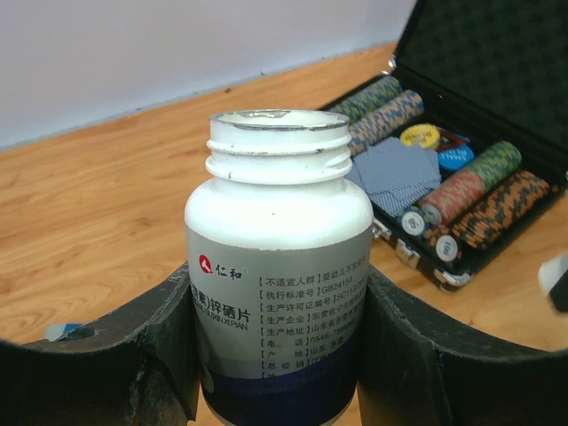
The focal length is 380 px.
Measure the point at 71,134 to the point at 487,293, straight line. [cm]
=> Roughly 64.8 centimeters.
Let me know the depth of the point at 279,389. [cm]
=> I'd estimate 9.5 centimeters.
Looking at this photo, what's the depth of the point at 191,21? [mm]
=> 590 millimeters from the camera.
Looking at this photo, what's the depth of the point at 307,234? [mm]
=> Around 81 millimeters.
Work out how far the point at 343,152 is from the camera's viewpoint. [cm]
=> About 8.9 centimeters.
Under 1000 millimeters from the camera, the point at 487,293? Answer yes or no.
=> yes
